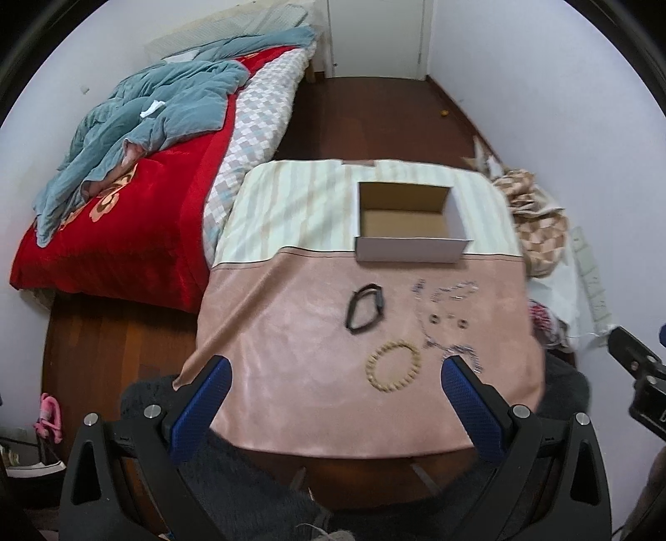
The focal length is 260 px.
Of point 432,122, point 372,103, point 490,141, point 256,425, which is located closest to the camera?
point 256,425

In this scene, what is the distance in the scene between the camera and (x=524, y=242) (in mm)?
700

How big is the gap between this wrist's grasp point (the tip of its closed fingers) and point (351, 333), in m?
0.251

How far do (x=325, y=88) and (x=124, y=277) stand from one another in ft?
6.627

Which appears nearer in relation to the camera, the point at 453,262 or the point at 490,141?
the point at 453,262

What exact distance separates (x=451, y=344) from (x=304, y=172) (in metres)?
0.454

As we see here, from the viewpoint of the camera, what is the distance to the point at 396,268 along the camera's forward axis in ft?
1.375

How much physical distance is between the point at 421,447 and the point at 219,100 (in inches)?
39.22

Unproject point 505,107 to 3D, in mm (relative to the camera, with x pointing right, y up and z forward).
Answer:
(902, 928, 881)

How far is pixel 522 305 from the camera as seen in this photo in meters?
0.372

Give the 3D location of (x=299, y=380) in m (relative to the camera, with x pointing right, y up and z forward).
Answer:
(-0.050, -0.142, 0.349)

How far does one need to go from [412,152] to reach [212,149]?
1079mm

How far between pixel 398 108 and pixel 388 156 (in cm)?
64.5

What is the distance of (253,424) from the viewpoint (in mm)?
321

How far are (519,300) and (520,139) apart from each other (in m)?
1.044

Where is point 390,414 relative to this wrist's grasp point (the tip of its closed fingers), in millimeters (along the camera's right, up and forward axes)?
(78, -151, 190)

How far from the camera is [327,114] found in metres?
1.447

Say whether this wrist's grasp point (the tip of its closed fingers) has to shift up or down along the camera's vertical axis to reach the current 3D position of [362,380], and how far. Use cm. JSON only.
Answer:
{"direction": "down", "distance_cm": 10.4}

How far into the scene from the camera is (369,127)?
53.19 inches

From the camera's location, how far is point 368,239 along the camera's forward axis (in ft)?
1.205

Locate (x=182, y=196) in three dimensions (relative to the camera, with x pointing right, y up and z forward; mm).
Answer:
(-328, 186, 456)

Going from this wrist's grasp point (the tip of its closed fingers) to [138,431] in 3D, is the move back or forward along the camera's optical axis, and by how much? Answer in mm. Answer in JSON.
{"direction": "back", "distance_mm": 78}

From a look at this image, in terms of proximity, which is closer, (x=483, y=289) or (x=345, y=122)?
(x=483, y=289)

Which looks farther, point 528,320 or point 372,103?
point 372,103

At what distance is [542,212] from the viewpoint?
2.156 ft

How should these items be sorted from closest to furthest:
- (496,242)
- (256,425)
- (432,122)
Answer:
(256,425) < (496,242) < (432,122)

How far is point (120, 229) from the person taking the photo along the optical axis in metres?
0.458
